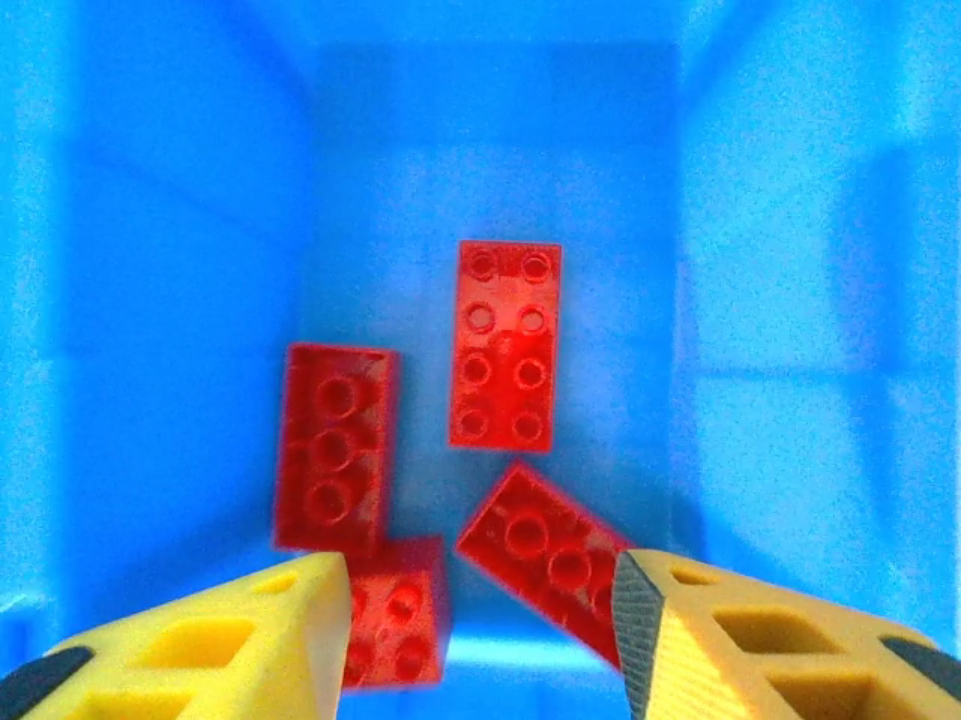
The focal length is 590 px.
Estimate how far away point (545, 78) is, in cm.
19.9
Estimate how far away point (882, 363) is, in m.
0.10
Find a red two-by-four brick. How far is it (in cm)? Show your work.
Location: (508, 281)
Opposite edges: (499, 448), (510, 243)
Apparent span = sqrt((510 - 499)^2 + (448 - 243)^2) = 205 px
True span: about 6.3 cm
Distance from the camera = focal length * true span / apparent span = 590 * 6.3 / 205 = 18.1 cm
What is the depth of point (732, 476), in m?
0.16
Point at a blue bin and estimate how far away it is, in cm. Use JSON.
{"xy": [237, 179], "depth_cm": 15.8}
